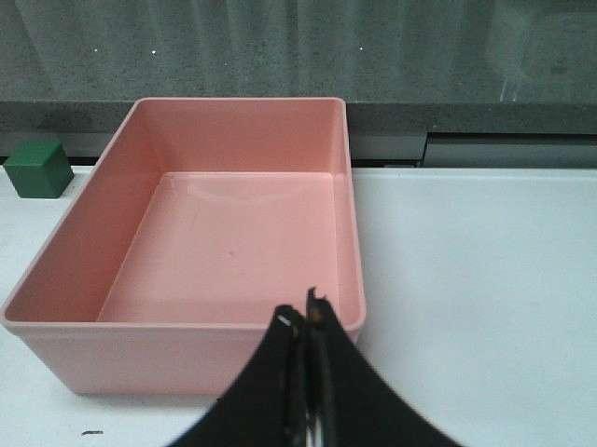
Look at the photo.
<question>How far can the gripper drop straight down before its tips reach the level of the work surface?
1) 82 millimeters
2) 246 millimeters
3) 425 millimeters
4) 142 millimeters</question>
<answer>2</answer>
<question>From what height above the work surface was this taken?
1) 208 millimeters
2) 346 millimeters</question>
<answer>2</answer>
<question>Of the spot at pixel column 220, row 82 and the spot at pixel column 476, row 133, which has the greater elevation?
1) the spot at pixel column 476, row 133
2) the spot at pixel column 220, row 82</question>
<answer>2</answer>
